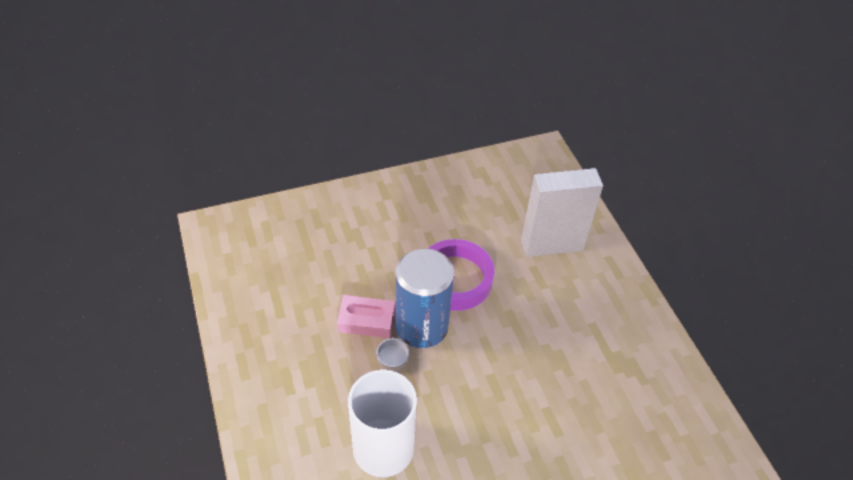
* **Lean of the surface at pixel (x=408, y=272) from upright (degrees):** 89
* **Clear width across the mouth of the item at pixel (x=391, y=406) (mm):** 64
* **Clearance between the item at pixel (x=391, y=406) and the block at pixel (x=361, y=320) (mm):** 109
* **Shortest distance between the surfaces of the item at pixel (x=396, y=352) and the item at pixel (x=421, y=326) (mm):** 6
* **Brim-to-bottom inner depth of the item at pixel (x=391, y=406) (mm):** 107
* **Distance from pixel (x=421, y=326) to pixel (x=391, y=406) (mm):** 103
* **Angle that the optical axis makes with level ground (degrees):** 51
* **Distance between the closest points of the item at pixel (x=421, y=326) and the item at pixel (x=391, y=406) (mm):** 98
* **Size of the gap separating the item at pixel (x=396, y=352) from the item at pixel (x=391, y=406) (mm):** 60
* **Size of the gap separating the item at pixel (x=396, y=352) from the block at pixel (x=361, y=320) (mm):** 10
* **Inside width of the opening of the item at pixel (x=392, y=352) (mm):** 36
